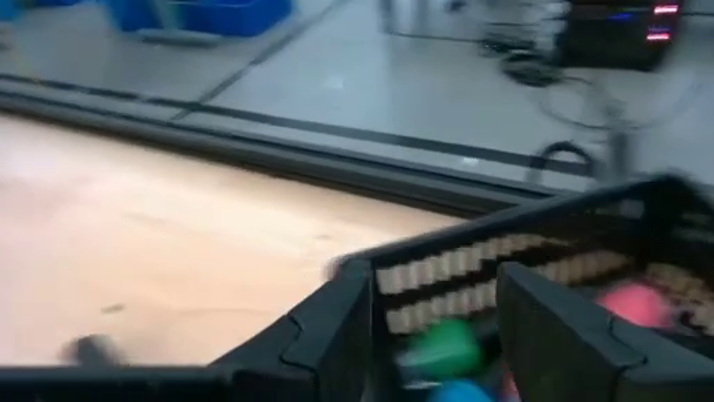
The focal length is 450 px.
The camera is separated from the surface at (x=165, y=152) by 0.4 m.
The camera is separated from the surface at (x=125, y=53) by 3.0 m.
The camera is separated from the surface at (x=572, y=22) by 2.0 m.
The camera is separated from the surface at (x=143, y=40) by 3.2 m.
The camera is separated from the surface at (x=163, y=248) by 0.3 m.
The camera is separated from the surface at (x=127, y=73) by 2.7 m.
